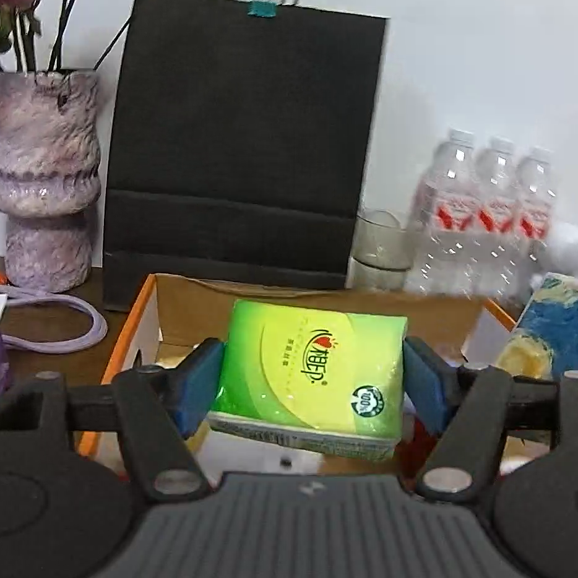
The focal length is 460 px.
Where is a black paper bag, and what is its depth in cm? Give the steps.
Position in the image: (249, 152)
Edge pixels: (110, 144), (364, 178)
Size in the image = √((364 − 110)² + (178 − 144)²) = 256 px
Physical size ≈ 25.3 cm
Depth = focal length × physical size ÷ size in the image = 460 × 25.3 ÷ 256 = 45.5 cm
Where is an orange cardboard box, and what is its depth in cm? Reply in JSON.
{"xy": [131, 332], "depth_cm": 30.4}
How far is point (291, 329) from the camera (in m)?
0.148
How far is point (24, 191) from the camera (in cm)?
40.1
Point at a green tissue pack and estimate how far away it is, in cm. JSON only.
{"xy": [310, 375], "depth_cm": 13.9}
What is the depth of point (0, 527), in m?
0.040
